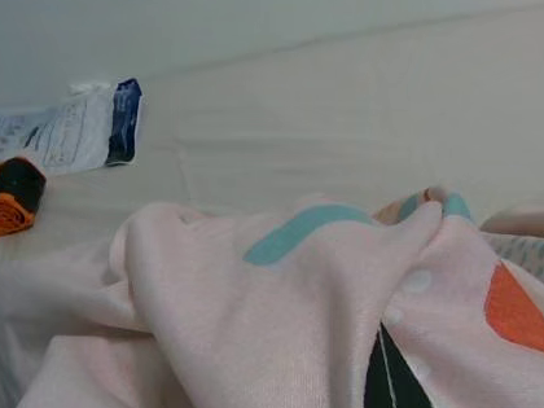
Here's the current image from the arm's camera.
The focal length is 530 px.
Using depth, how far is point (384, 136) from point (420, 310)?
60.6 centimeters
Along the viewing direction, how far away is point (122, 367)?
10.6 centimeters
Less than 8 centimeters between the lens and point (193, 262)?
No
